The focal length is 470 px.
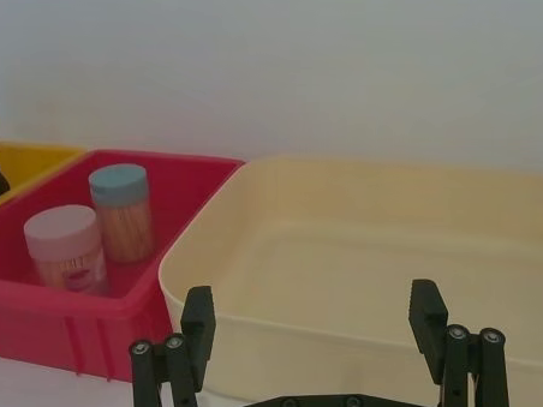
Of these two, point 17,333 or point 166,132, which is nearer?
point 17,333

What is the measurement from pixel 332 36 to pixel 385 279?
0.788 feet

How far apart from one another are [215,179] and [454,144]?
0.821 feet

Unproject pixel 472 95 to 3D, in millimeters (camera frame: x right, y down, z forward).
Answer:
(194, -104, 444)

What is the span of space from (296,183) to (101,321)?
0.823ft

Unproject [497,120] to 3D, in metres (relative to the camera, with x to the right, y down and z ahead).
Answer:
(0.221, -0.081, 0.448)

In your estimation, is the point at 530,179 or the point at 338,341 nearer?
the point at 338,341

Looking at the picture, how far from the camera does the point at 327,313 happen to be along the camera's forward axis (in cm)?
37.8

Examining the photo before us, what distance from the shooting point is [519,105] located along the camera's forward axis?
1.424 ft

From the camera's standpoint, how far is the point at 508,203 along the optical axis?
0.43m

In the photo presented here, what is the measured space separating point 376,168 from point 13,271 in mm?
337

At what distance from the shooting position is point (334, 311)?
380 millimetres

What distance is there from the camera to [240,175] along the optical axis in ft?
1.45

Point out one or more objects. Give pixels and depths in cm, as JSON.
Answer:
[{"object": "cream tub", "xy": [411, 264], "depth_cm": 42.8}]

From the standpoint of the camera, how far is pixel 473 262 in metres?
0.43

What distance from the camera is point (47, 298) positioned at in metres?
0.29

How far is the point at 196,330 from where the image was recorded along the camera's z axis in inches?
6.07

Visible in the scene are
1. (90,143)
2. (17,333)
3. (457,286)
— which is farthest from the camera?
(90,143)
